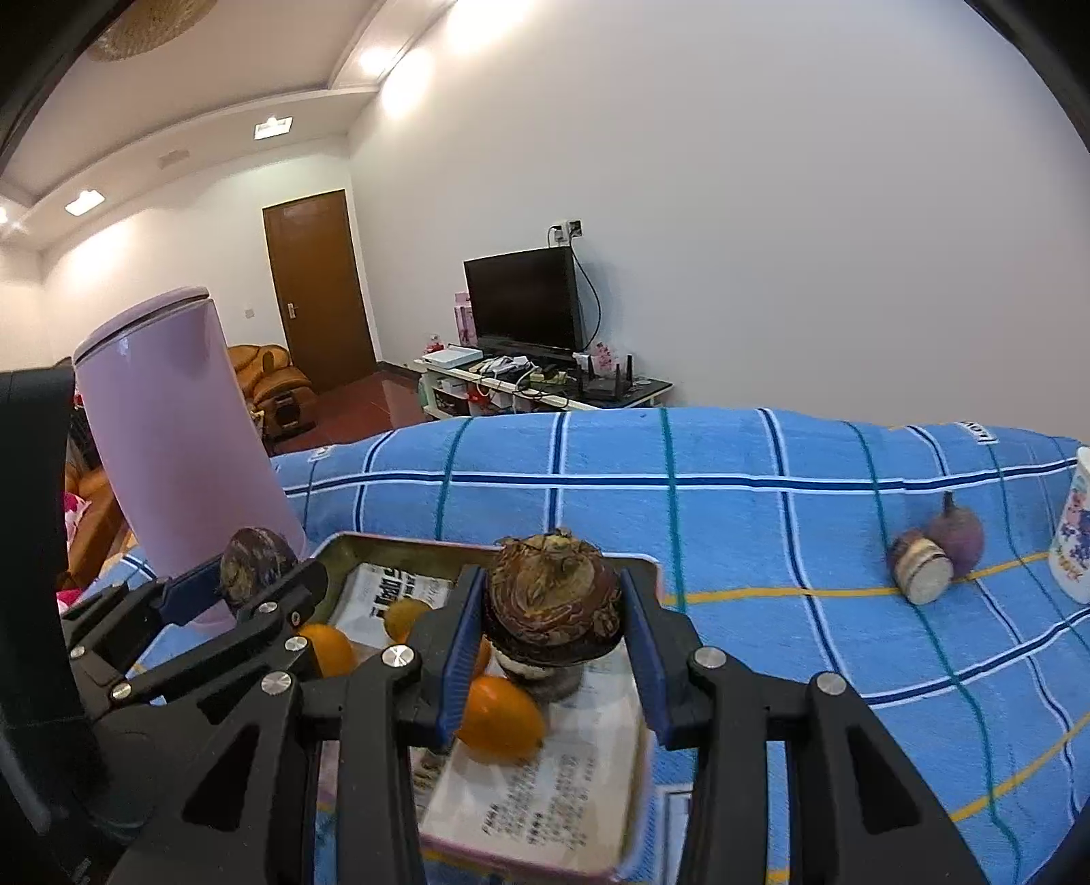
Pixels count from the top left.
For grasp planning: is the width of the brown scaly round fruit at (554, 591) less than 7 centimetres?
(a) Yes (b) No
a
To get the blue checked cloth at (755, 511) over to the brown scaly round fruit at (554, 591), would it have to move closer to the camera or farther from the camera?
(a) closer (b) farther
a
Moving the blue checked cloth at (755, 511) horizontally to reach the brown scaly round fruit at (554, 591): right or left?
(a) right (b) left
b
